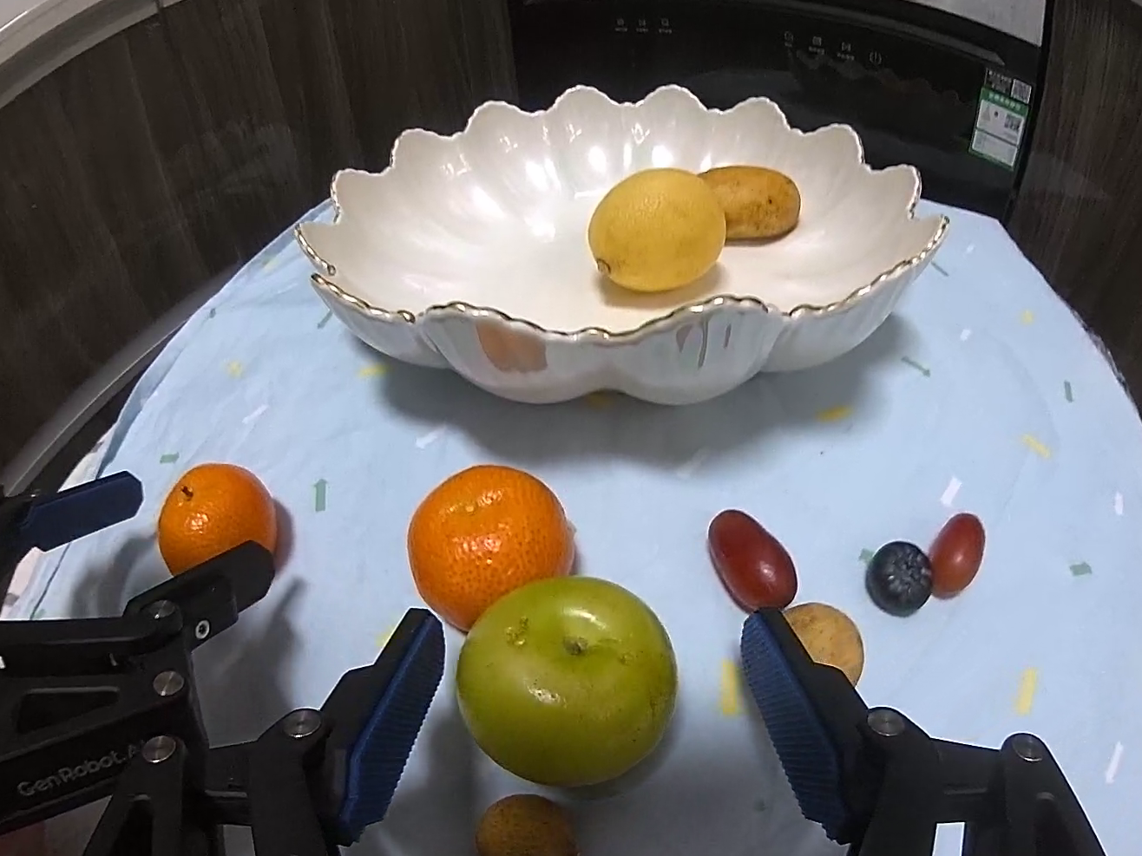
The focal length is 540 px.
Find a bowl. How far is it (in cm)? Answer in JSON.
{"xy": [451, 258], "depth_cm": 26.2}
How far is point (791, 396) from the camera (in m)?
0.20
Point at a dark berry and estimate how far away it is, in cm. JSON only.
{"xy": [899, 571], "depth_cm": 13.5}
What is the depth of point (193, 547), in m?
0.13
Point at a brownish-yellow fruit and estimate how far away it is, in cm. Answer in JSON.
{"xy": [523, 840], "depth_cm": 9.3}
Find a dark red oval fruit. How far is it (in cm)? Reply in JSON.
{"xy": [750, 558], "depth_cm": 14.0}
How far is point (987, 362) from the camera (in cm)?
20.2
